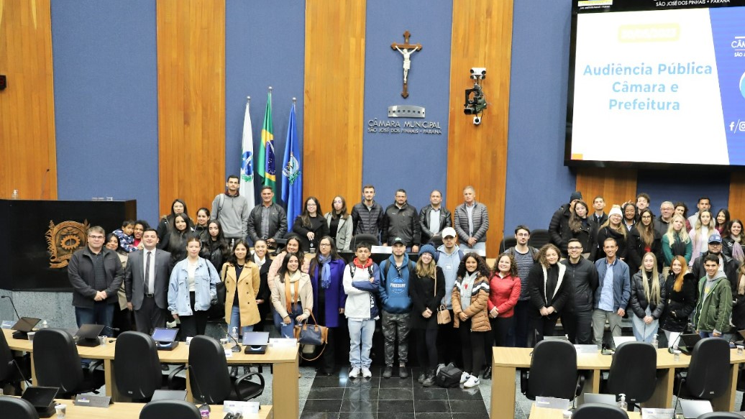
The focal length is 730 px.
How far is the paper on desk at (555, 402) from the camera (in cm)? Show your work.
Opposite edges: (534, 401), (571, 405)
Physical size: about 29.4 cm
Apparent size = sqrt((571 - 534)^2 + (405 - 401)^2) = 37 px
Distance from the camera = focal length * physical size / apparent size = 730 * 29.4 / 37 = 580.1 cm
